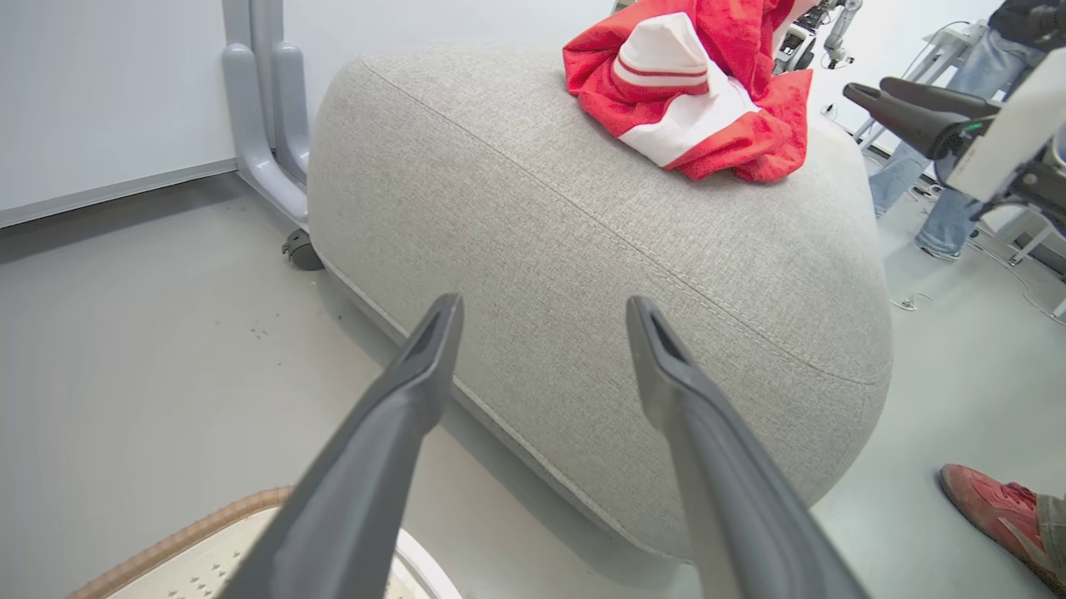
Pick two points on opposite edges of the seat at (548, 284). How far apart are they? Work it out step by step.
Actual size ≈ 52.6 cm
Edges: (309, 223), (890, 372)
Apparent size = √((890 - 309)² + (372 - 223)²) = 600 px
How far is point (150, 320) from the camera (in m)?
0.459
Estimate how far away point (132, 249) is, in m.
0.515
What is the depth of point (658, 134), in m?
0.300
